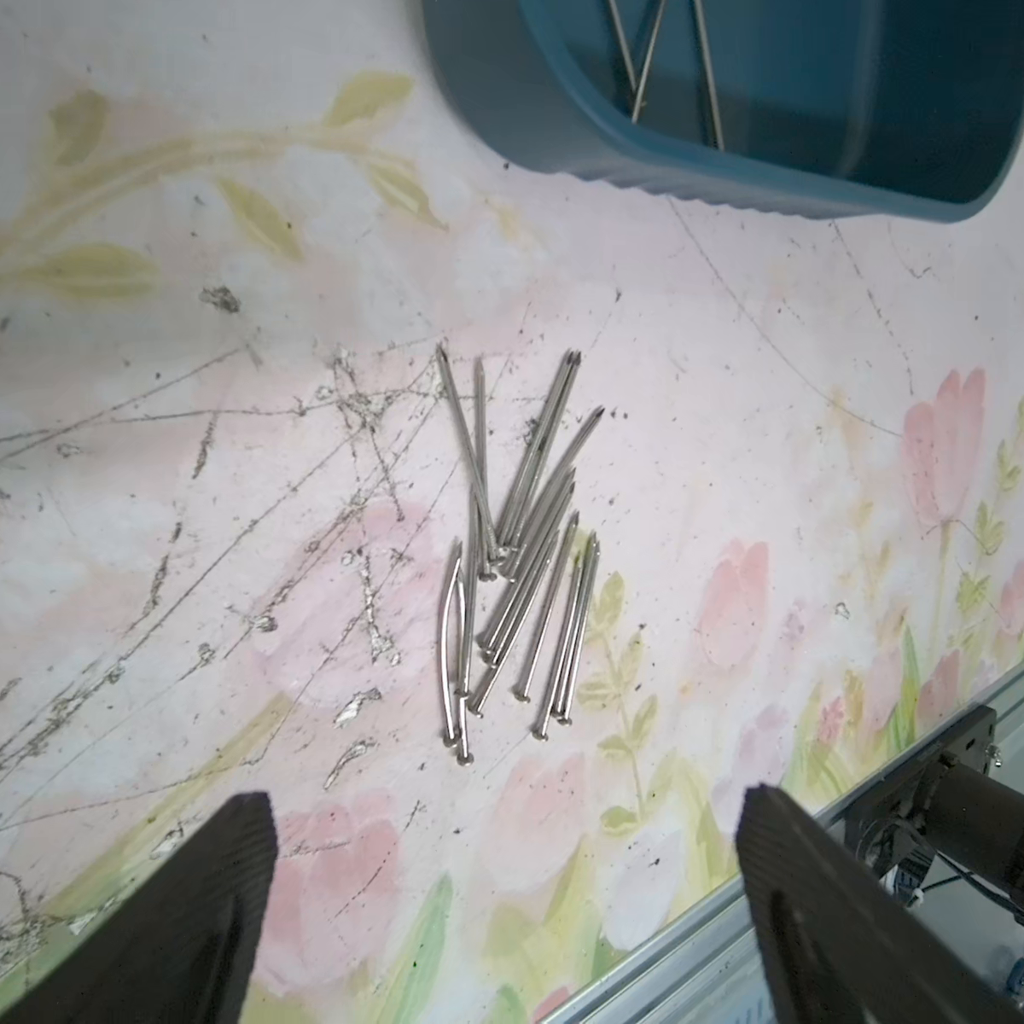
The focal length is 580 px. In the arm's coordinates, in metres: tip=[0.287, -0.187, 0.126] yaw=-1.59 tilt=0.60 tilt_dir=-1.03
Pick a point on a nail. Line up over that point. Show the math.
Nail: at (559, 563)
Going straight down, the gripper lands at: (337, 610)
Error right in the picture ≈ 0.088 m
Error up in the picture ≈ 0.003 m
Picture right, in the arm's axes = (cos(yaw), sin(yaw)) = (cos(-1.59), sin(-1.59)) = (-0.019, -1.000)
Picture up, in the arm's axes = (-sin(yaw), cos(yaw)) = (1.000, -0.019)
Move = error right × picture right + error up × picture up = 0.088 × (-0.019, -1.000) + 0.003 × (1.000, -0.019) = (0.001, -0.088) m
Goal = tip + move = (0.287, -0.187) + (0.001, -0.088) = (0.288, -0.275) m
Distance to move = √(0.001² + (-0.088)²) = 0.088 m
Already lined up (within 0.02 m)? 0.088 ≥ 0.02, so no
